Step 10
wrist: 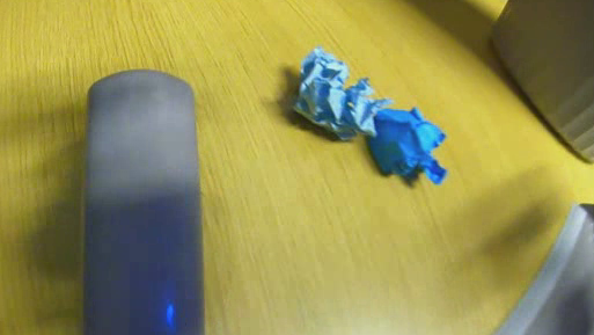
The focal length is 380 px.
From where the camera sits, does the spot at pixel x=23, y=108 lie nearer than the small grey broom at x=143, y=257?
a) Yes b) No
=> b
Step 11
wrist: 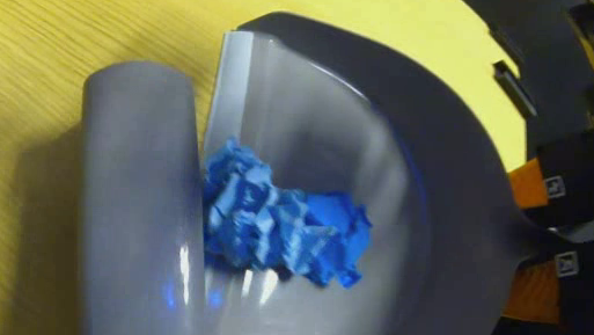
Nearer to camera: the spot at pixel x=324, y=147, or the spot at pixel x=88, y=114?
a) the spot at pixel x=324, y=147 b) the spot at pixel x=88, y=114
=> b
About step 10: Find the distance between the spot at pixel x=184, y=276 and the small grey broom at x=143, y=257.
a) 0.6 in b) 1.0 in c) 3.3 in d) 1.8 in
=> a
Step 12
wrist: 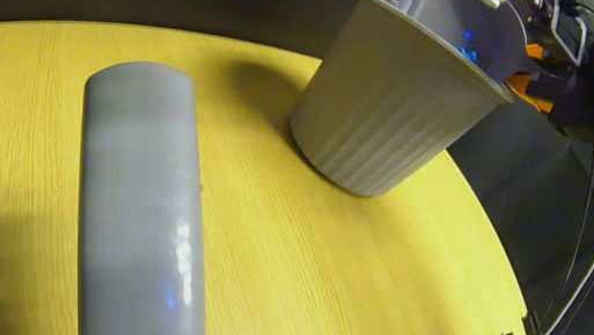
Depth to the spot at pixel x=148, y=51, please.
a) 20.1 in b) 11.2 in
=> a
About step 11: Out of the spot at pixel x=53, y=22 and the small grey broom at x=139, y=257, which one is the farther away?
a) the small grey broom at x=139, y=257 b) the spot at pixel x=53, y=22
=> b
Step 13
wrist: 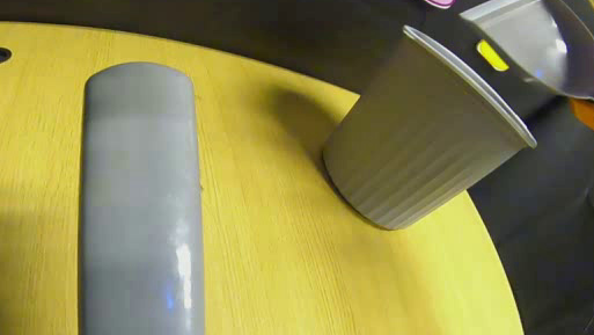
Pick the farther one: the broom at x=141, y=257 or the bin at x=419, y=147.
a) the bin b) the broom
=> a
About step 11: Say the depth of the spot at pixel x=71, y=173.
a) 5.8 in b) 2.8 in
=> a
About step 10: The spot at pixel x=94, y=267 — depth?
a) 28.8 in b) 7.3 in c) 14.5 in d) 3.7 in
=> d
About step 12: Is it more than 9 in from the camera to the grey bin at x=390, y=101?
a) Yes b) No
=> a
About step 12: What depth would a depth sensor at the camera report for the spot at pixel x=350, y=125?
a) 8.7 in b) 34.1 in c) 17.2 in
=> c
